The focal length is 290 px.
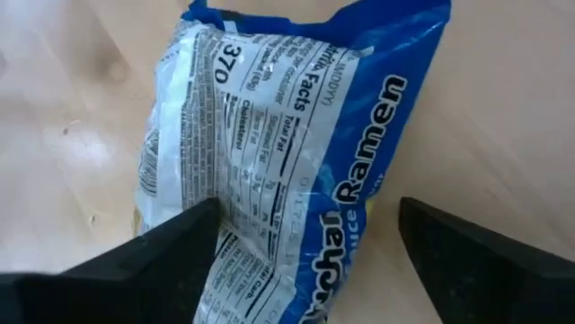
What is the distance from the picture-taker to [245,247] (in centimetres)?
9.5

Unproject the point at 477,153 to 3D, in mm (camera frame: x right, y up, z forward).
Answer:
(63, 3, 95)

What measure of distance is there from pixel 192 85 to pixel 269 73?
0.091ft

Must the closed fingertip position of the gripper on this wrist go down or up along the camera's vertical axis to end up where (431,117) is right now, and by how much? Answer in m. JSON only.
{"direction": "up", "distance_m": 0.034}

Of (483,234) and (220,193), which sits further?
(220,193)

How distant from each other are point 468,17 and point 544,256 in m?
0.076

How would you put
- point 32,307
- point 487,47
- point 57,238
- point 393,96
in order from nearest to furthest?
point 32,307, point 393,96, point 487,47, point 57,238

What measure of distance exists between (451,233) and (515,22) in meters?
0.070

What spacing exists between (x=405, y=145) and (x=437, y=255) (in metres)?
0.038

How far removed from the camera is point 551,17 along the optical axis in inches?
3.44

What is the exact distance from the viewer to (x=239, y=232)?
0.313ft

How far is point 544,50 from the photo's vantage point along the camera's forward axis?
3.46 inches

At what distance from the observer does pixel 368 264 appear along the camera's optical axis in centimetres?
11.1

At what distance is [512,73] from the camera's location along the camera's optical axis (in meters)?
0.091

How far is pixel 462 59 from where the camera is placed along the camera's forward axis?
0.318 ft

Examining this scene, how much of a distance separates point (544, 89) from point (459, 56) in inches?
1.04

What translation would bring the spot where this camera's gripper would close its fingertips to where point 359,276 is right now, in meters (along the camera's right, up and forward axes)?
(0.018, -0.026, 0.003)

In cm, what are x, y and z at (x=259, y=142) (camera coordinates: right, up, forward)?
(-0.8, 0.5, 8.4)

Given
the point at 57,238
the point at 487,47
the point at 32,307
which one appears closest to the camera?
the point at 32,307

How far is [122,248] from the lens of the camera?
0.217 ft

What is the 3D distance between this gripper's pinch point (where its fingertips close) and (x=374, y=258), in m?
0.029

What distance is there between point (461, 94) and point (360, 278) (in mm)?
75

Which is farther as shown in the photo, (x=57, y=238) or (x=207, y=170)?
(x=57, y=238)

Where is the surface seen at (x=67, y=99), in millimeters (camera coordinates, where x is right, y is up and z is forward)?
(-143, 41, 188)

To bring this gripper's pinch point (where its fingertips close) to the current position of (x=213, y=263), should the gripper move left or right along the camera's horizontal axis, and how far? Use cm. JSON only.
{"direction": "left", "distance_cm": 3.5}

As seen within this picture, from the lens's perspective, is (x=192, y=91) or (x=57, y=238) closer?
(x=192, y=91)

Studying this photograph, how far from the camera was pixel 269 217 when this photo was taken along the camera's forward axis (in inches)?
3.38
